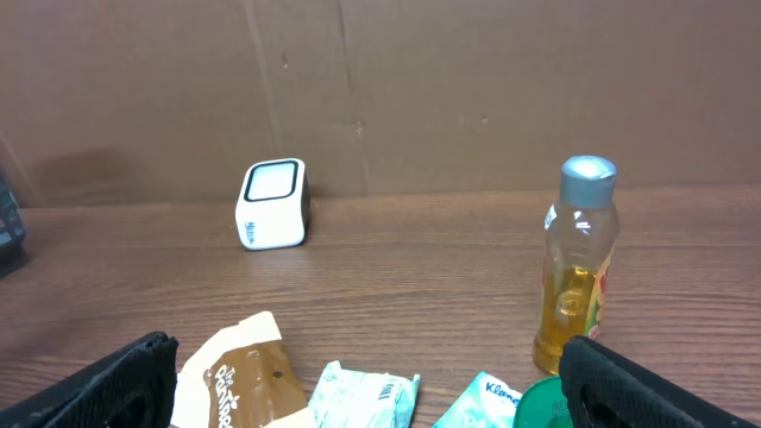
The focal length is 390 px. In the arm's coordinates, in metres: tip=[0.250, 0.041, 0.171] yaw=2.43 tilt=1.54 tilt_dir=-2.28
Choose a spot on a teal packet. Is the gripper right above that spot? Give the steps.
Teal packet: pixel (482, 409)
Going straight down, the gripper lands: below the picture
Error right in the picture: about 0.049 m
Error up in the picture: about 0.095 m
Picture right, in the arm's axes = (cos(yaw), sin(yaw)) = (cos(2.43), sin(2.43)) = (-0.757, 0.653)
Picture up, in the arm's axes = (-sin(yaw), cos(yaw)) = (-0.653, -0.757)
Move = error right * picture right + error up * picture up = 0.049 * (-0.757, 0.653) + 0.095 * (-0.653, -0.757) = (-0.099, -0.040) m
Target = tip + move = (0.250, 0.041) + (-0.099, -0.040) = (0.151, 0.001) m
Distance to move = sqrt((-0.099)^2 + (-0.040)^2) = 0.107 m
Lined up (within 0.02 m)? 0.107 >= 0.02, so no
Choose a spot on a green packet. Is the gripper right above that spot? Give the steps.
Green packet: pixel (360, 400)
Going straight down, the gripper lands: below the picture
Error right in the picture: about -0.031 m
Error up in the picture: about 0.114 m
Picture right, in the arm's axes = (cos(yaw), sin(yaw)) = (cos(2.43), sin(2.43)) = (-0.757, 0.653)
Picture up, in the arm's axes = (-sin(yaw), cos(yaw)) = (-0.653, -0.757)
Move = error right * picture right + error up * picture up = -0.031 * (-0.757, 0.653) + 0.114 * (-0.653, -0.757) = (-0.051, -0.107) m
Target = tip + move = (0.250, 0.041) + (-0.051, -0.107) = (0.199, -0.066) m
Distance to move = sqrt((-0.051)^2 + (-0.107)^2) = 0.119 m
Lined up (within 0.02 m)? 0.119 >= 0.02, so no
